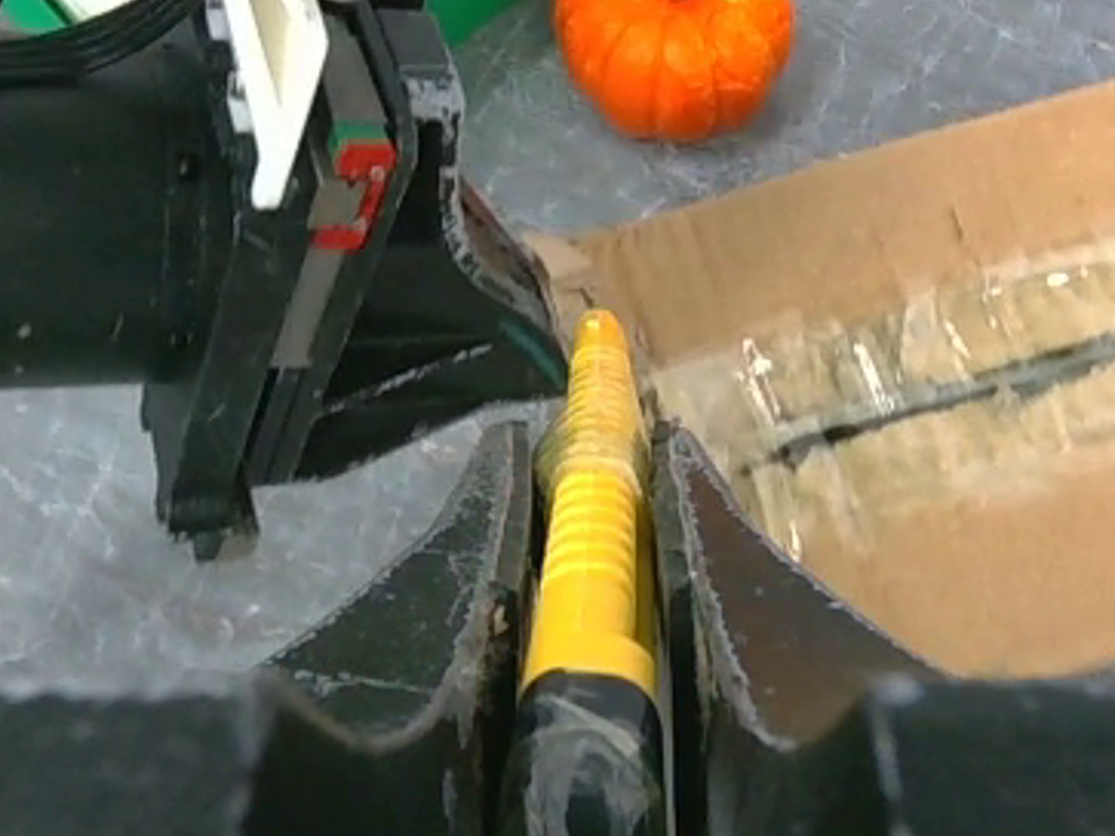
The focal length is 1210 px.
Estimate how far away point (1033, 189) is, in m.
0.261
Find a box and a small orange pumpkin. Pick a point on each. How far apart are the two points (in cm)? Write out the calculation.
Box: pixel (1104, 373), depth ≈ 24.1 cm
Small orange pumpkin: pixel (674, 10), depth ≈ 37.8 cm
Difference in the image plane ≈ 13.3 cm
Depth difference = 37.8 − 24.1 = 13.7 cm
Straight-line distance = √(difference in the image plane² + depth difference²) = √(13.3² + 13.7²) = 19.1 cm
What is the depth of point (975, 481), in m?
0.233
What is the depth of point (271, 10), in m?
0.146
